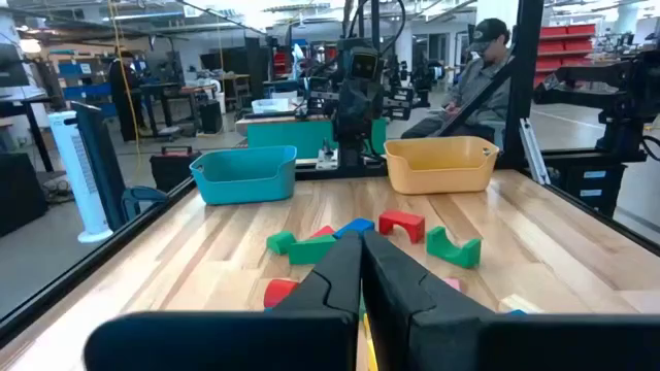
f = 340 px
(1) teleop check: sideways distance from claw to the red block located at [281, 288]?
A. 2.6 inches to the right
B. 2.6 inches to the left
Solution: B. 2.6 inches to the left
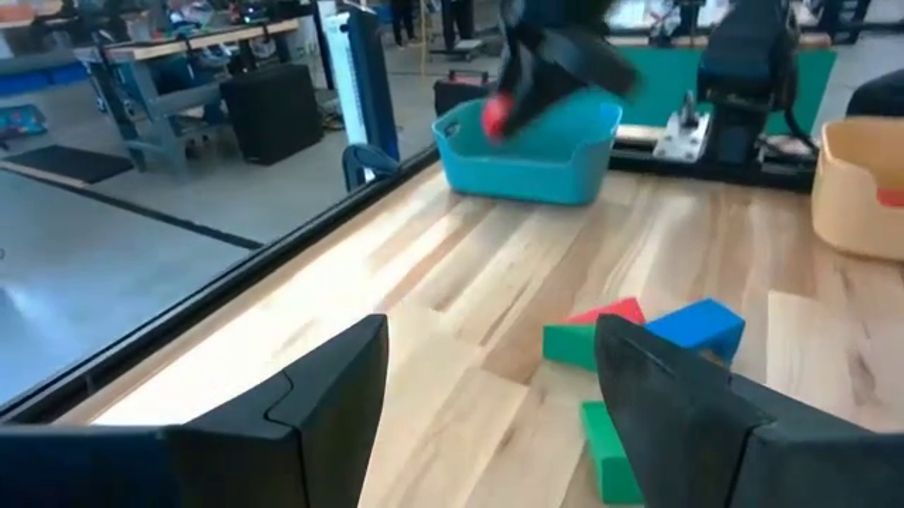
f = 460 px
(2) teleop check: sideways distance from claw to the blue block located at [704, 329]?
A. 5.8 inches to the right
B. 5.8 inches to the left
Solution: A. 5.8 inches to the right
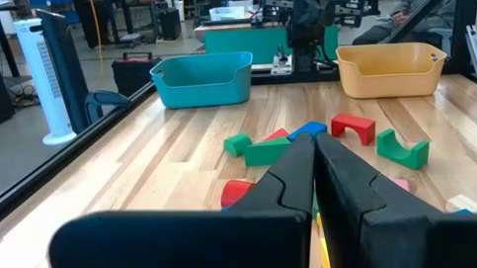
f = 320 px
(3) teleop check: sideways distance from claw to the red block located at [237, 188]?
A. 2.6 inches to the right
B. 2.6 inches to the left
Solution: B. 2.6 inches to the left
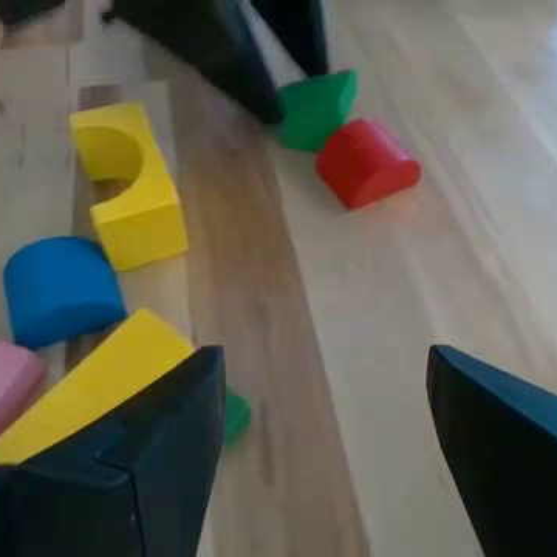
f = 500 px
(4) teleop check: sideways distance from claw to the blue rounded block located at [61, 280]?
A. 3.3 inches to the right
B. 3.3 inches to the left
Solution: B. 3.3 inches to the left
